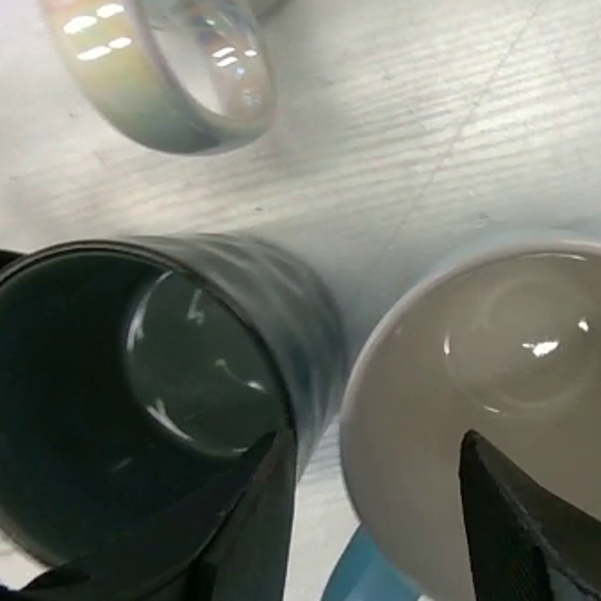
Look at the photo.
end effector to the dark green cup @ (118, 370) axial: 64 mm.
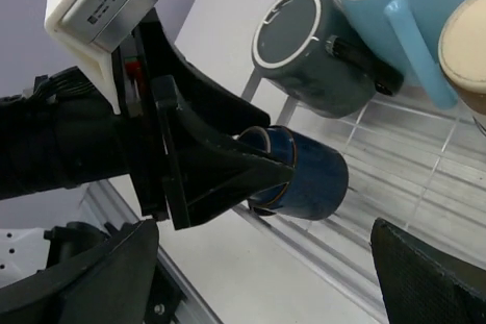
end effector to the mug @ (314, 193) axial: 98 mm.
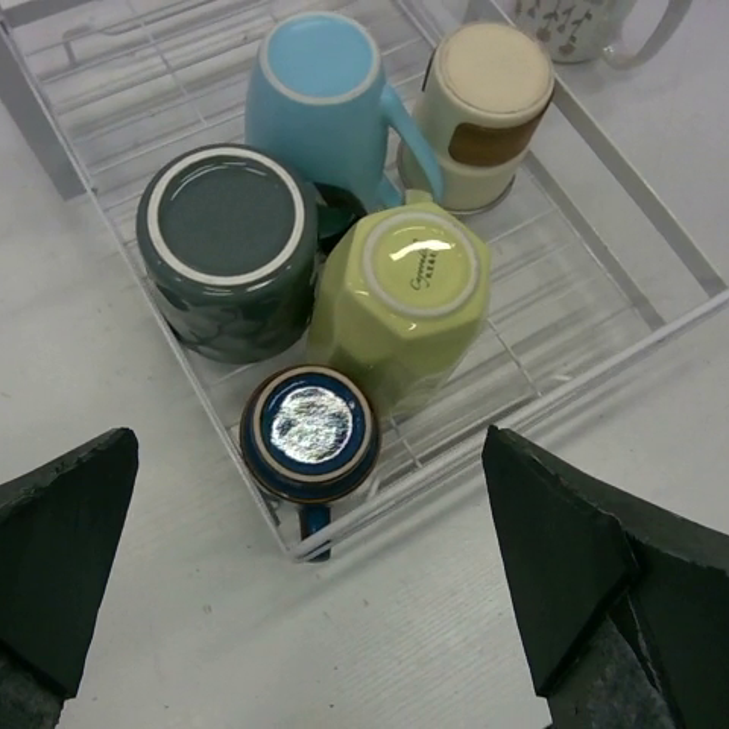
end effector to the pale yellow-green ceramic cup @ (404, 289) axial: 101 mm.
